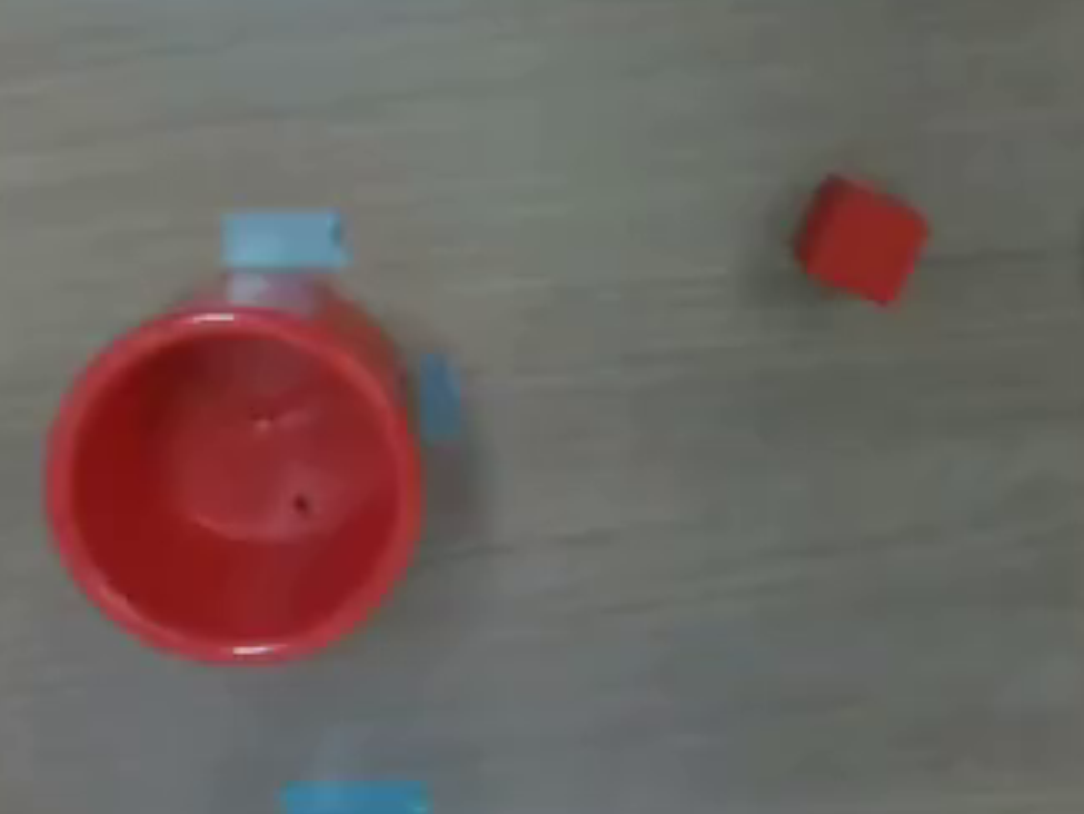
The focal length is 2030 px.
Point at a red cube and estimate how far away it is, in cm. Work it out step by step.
Position in the image: (855, 245)
Opposite edges: (804, 216), (911, 264)
Apparent size = √((911 − 804)² + (264 − 216)²) = 117 px
Physical size ≈ 3.1 cm
Depth = focal length × physical size / apparent size = 2030 × 3.1 / 117 = 53.8 cm
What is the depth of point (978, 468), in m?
0.581
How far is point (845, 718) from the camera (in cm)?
60.0
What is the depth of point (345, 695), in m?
0.603
